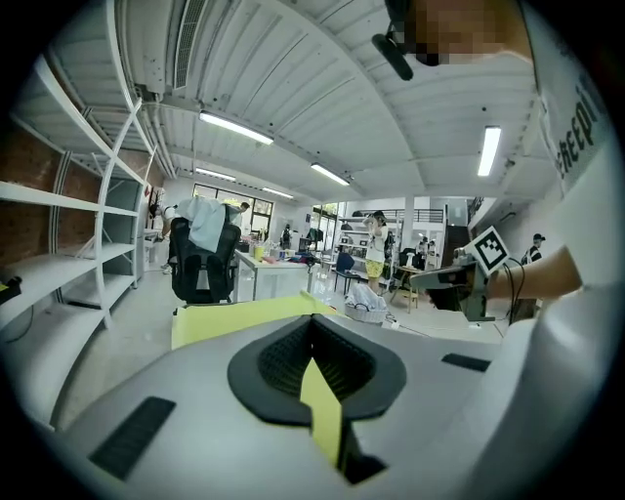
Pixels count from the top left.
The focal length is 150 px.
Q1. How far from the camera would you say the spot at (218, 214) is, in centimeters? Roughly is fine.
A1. 92

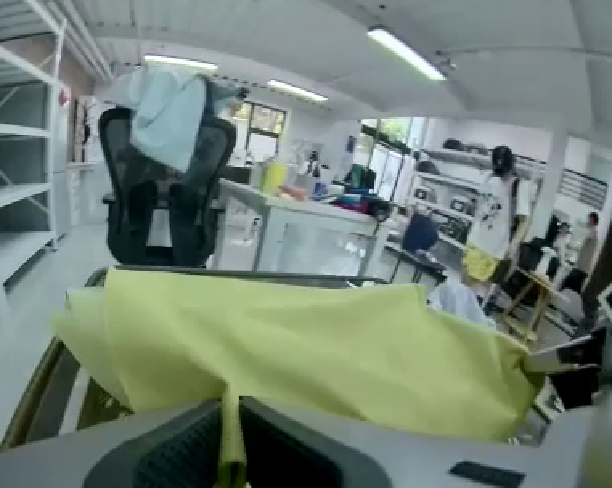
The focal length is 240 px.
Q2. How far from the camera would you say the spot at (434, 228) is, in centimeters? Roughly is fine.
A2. 260

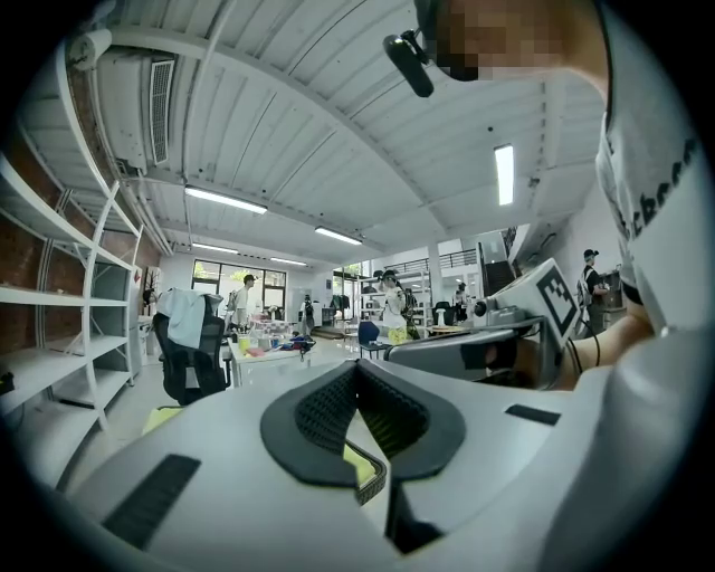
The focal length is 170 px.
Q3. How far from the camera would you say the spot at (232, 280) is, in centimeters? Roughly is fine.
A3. 476

